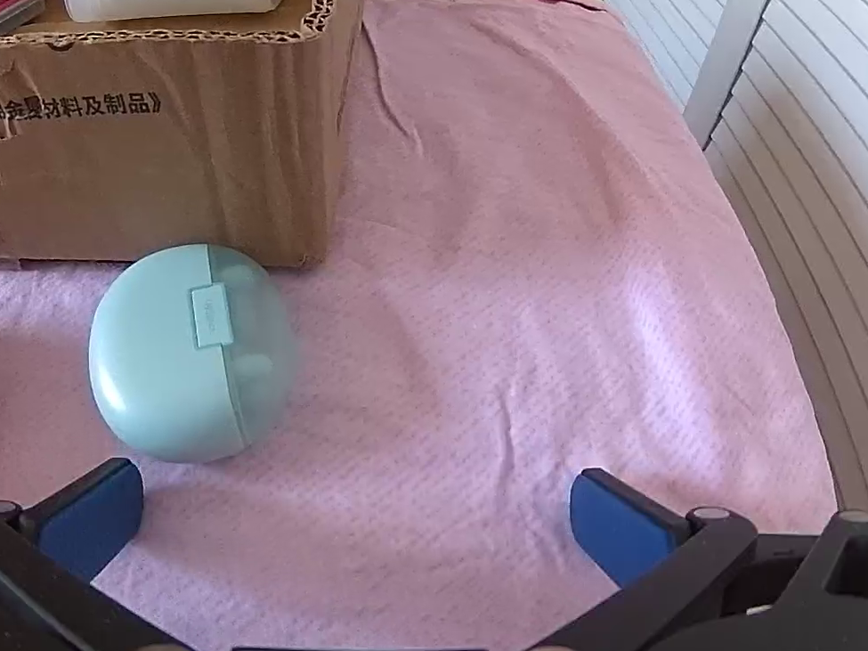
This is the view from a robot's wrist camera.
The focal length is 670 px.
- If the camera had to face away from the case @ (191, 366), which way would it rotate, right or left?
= right
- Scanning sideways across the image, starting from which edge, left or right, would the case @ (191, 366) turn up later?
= right
